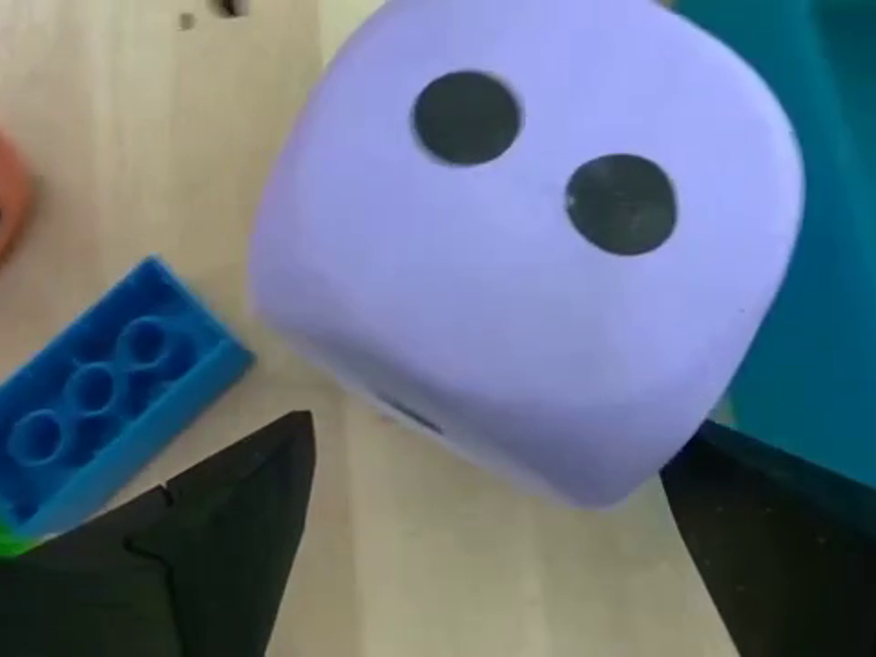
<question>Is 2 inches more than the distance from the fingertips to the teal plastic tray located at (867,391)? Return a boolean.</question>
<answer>False</answer>
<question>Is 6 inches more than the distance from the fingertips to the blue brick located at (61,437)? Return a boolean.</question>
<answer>True</answer>
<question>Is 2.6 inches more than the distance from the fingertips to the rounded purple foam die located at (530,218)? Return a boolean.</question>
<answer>True</answer>
